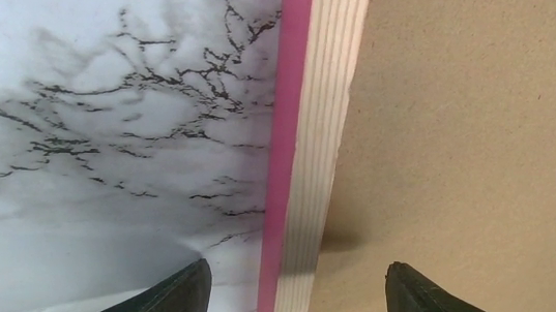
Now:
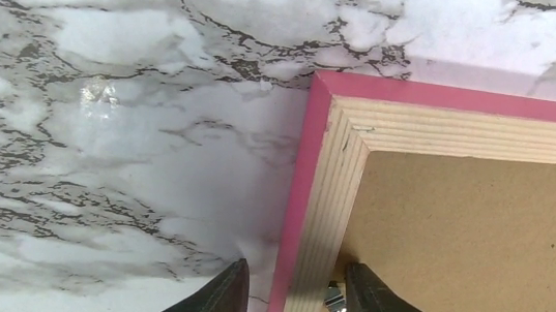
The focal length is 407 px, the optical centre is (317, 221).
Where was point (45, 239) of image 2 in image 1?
out of view
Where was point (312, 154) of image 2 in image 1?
moved
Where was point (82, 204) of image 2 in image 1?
out of view
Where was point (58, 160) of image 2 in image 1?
out of view
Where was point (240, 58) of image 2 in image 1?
moved
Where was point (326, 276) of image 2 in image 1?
moved
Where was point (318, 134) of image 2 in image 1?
moved
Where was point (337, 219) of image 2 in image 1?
moved
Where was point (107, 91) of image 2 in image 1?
out of view
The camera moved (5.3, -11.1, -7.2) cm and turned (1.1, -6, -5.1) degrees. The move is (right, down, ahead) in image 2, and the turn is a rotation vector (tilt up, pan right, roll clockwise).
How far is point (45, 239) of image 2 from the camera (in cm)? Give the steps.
Match in image 1: out of view, so can't triangulate
Depth by eye ≈ 12.4 cm
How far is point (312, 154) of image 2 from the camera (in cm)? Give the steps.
Match in image 1: it moved, so can't triangulate
Depth by eye ≈ 11.4 cm
